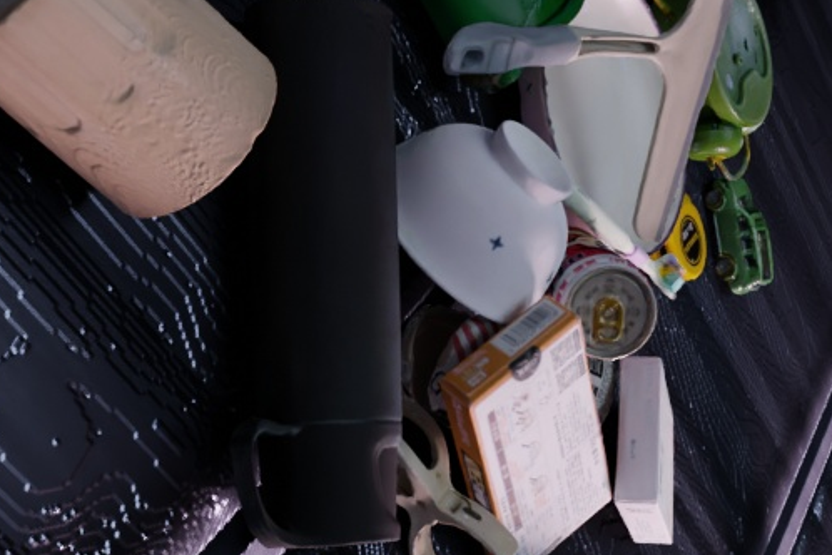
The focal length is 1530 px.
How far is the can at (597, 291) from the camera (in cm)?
84.6
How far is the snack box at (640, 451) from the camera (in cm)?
92.6
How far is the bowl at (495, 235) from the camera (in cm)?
78.2
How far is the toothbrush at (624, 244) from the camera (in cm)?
90.2
